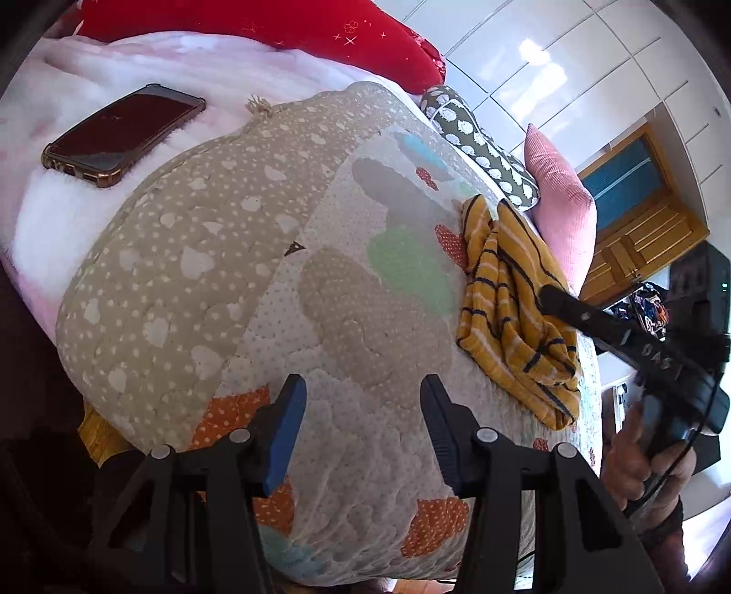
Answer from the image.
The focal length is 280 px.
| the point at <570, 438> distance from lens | 300mm. |
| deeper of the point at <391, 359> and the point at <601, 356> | The point at <601, 356>. |
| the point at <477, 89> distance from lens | 1453mm. |
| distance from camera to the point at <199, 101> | 177mm. |
